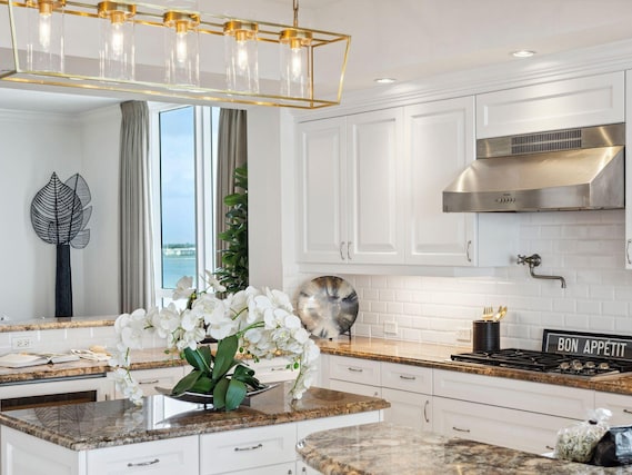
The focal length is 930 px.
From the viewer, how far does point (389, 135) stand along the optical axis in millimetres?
5670

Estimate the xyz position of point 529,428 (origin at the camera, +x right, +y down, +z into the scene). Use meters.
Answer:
(1.04, 0.93, 4.53)

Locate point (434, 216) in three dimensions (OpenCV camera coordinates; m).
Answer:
(0.69, -0.12, 5.39)

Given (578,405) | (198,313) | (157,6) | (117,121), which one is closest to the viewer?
(157,6)

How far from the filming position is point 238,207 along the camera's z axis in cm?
709

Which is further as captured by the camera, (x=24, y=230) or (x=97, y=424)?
(x=24, y=230)

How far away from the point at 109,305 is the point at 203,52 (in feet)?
16.5

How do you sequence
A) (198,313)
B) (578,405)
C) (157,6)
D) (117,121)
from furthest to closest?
1. (117,121)
2. (578,405)
3. (198,313)
4. (157,6)

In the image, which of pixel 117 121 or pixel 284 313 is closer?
pixel 284 313

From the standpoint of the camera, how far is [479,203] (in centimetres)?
490

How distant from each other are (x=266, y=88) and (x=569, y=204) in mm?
2210

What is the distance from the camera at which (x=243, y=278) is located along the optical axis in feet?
22.4

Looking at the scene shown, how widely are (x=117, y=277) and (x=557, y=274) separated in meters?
5.60

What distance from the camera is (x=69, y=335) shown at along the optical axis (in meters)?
5.52

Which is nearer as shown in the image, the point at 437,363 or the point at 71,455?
the point at 71,455

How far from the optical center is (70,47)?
4760mm

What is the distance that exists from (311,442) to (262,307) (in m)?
0.97

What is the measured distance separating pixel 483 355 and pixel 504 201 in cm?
86

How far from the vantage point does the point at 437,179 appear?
211 inches

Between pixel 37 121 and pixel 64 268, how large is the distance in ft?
5.22

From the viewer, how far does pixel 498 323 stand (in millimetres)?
5248

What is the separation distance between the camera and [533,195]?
4.61m

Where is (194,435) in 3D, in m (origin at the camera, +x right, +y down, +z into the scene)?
(-0.43, 0.70, 3.29)
